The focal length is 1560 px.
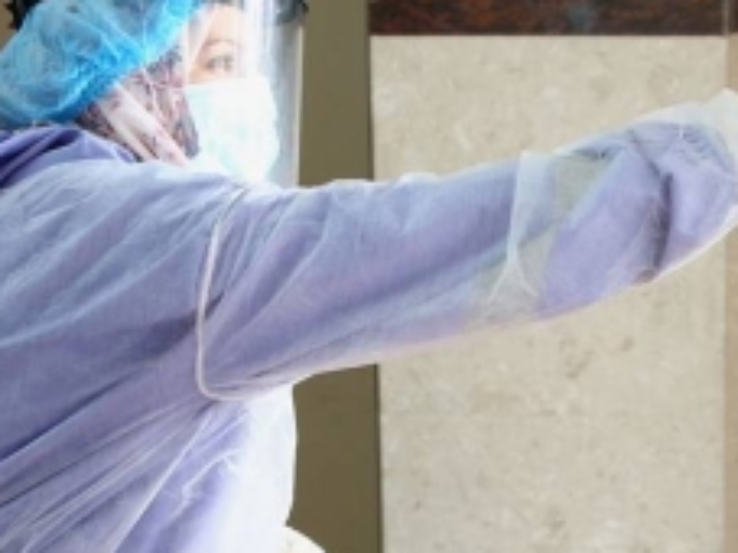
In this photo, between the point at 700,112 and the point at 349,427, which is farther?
the point at 349,427

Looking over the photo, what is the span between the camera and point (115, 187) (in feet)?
3.99

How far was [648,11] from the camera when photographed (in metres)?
2.27

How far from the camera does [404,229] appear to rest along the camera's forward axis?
1070mm

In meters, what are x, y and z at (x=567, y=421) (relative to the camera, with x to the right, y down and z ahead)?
(0.30, 0.22, 2.38)

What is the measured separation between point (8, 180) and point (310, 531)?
1.82 metres

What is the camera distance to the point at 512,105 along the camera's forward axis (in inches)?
91.3

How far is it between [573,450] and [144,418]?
129 centimetres

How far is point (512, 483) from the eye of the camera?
2411 mm

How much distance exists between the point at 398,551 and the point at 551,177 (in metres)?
1.49

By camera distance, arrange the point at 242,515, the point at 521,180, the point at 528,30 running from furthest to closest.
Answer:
the point at 528,30 > the point at 242,515 > the point at 521,180

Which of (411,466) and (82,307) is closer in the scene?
(82,307)

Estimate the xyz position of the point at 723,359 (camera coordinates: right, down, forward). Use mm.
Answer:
(544, 128, 2352)

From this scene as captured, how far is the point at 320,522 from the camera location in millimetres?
3070

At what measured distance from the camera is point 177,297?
113cm

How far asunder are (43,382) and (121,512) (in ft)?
0.41

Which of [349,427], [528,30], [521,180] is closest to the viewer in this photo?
[521,180]

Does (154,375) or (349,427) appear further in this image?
(349,427)

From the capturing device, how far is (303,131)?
294 cm

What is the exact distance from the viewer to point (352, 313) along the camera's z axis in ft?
3.55

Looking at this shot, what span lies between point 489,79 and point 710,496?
0.73m

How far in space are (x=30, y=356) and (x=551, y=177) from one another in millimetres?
420

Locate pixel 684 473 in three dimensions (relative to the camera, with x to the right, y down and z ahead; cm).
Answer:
(49, 31, 237)
